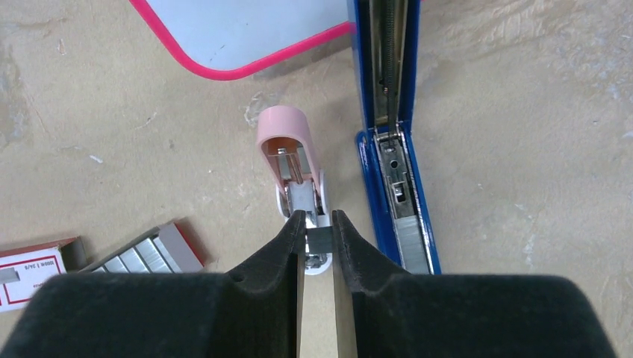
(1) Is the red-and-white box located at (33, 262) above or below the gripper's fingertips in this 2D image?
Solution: In the 2D image, the red-and-white box located at (33, 262) is below the gripper's fingertips.
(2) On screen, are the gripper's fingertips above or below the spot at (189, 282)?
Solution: The gripper's fingertips appear above the spot at (189, 282) in the picture.
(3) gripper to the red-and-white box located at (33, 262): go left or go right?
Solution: Left, that's it.
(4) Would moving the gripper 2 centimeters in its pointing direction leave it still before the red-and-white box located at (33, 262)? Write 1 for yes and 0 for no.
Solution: 0
